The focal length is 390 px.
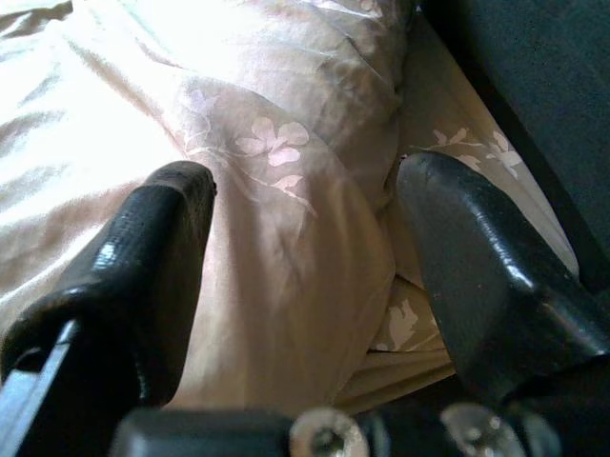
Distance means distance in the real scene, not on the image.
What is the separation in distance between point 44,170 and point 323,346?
0.213 m

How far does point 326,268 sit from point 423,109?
28.7cm

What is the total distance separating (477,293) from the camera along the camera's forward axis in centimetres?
6.5

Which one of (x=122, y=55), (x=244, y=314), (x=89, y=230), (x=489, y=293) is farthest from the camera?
(x=122, y=55)

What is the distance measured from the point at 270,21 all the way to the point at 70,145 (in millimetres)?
179

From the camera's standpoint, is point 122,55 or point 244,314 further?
point 122,55

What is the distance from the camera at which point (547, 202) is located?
0.366 metres

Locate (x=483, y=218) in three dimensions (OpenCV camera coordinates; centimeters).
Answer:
(3.1, -0.1, 6.4)

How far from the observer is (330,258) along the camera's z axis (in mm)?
220

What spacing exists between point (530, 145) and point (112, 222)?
41.2 cm

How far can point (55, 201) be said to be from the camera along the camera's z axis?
0.235 metres

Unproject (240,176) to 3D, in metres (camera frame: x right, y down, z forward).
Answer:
(-0.034, -0.028, 0.220)

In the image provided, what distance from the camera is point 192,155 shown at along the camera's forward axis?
0.225m

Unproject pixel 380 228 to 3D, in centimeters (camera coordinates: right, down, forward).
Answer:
(5.7, 0.3, 27.0)

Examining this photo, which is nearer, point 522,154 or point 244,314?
point 244,314

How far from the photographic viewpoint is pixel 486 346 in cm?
6.4

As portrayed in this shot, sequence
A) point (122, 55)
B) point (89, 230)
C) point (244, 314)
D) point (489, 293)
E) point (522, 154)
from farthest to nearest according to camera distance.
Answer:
1. point (522, 154)
2. point (122, 55)
3. point (89, 230)
4. point (244, 314)
5. point (489, 293)

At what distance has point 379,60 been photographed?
0.304 m

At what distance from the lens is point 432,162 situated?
0.086m

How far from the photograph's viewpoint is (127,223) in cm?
6.3

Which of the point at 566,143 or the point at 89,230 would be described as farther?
the point at 566,143

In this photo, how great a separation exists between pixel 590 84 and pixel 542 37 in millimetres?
64

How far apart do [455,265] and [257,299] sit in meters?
0.132
